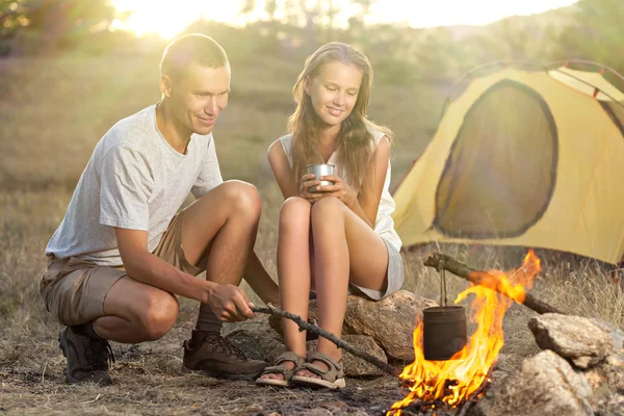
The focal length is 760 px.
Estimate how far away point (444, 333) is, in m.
2.977
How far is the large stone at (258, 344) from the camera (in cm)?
427.3
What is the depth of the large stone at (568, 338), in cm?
277.0
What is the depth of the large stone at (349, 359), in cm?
375.6
